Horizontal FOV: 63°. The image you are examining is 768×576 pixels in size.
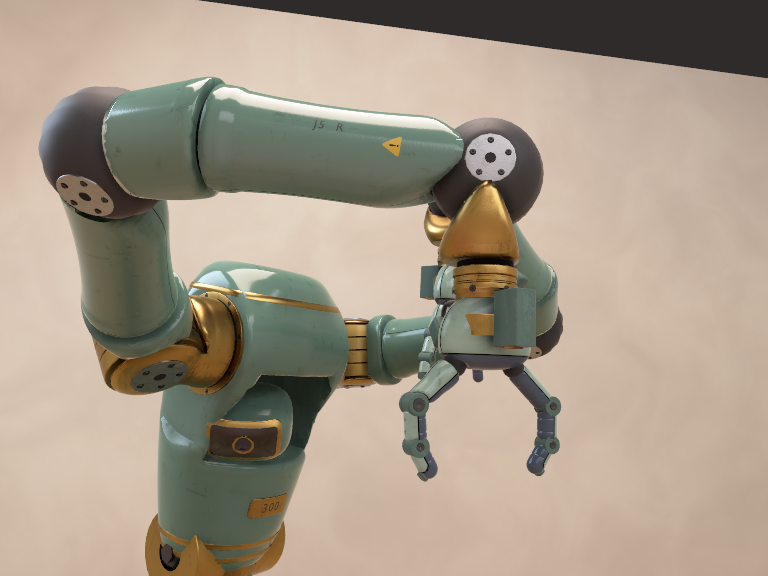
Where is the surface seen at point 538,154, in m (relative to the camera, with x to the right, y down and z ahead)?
(0.089, -0.077, 0.358)

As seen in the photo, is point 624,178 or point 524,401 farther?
point 624,178

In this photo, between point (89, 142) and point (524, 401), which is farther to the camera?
point (524, 401)

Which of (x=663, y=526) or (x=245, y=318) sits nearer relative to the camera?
(x=245, y=318)

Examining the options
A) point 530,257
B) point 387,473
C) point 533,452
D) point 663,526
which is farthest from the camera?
point 663,526

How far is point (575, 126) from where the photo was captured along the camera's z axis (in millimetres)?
2405

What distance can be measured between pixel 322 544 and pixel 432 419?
1.814 ft

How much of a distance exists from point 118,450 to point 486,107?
1765mm

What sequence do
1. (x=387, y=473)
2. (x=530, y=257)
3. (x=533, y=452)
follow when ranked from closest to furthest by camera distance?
(x=533, y=452) → (x=530, y=257) → (x=387, y=473)

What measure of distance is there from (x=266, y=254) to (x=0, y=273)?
2.776 ft

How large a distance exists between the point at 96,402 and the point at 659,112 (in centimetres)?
233.1

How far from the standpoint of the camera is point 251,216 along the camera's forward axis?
2162mm

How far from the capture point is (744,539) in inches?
91.12

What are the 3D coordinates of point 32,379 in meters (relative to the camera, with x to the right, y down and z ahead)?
(-1.122, 0.292, 1.988)

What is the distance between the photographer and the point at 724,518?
91.01 inches

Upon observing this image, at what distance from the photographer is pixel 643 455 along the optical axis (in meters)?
2.290

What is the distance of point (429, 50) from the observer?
92.32 inches

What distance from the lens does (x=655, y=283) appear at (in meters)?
2.381

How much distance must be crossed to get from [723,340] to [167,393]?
2.281m

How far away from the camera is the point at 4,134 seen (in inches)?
81.22

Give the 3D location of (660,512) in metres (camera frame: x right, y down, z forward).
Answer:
(1.009, 0.820, 2.274)

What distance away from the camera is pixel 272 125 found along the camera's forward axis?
1.179 feet

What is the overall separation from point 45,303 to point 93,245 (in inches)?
70.97
